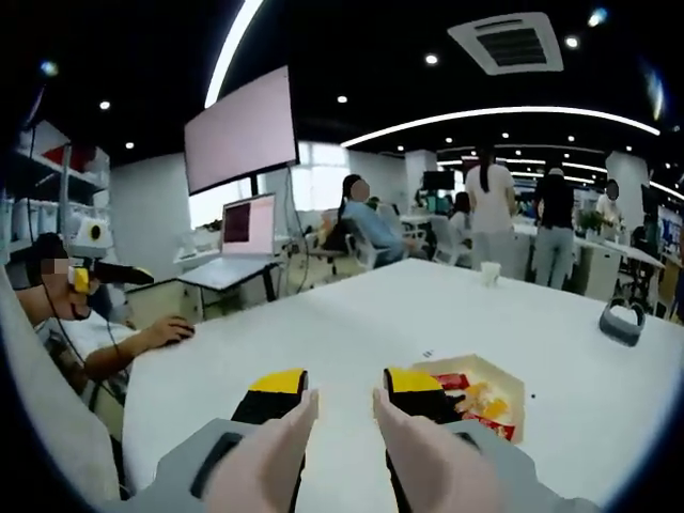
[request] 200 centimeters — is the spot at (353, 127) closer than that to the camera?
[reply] no
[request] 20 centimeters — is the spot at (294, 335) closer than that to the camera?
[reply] no
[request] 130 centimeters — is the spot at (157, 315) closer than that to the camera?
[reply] no
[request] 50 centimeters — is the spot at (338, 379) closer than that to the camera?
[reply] yes
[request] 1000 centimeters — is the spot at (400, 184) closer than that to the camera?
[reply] yes
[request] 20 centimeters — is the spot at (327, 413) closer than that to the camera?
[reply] no
